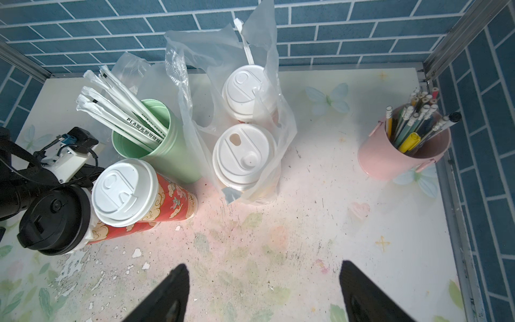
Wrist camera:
Q1. After spinning the image a half circle, would the mint-green cup located at (170, 160) lie right or left of centre?
A1. right

Q2. Which direction, right or left, would you tug the pink cup located at (383, 162) to get it farther from the middle of the image?
A2. right

Q3. Suppose a bug flipped the camera feed horizontally. Would the mint-green cup located at (170, 160) then show up to the right or left of the pink cup located at (383, 162)?
A3. right

